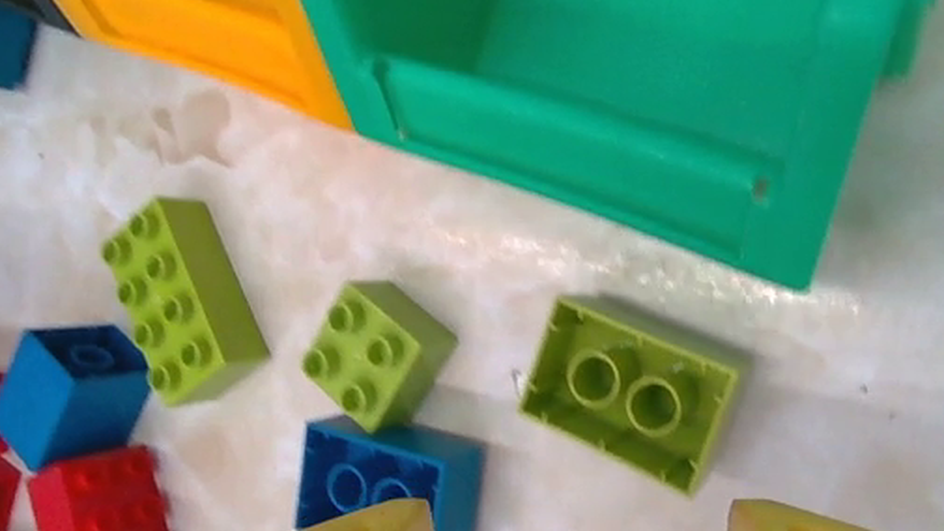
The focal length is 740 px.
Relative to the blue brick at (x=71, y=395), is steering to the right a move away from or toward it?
away from
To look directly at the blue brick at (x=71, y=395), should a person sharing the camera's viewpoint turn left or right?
left
